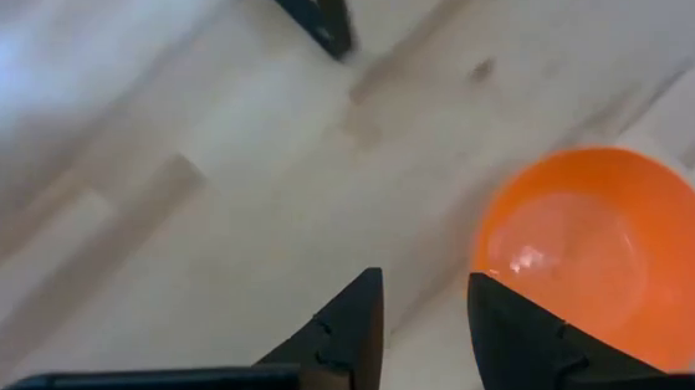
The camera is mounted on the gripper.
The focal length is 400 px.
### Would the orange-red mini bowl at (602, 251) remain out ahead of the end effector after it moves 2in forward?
Yes

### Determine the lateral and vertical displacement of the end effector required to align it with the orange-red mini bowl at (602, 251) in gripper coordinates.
Move 4.3in right and 1.6in down.

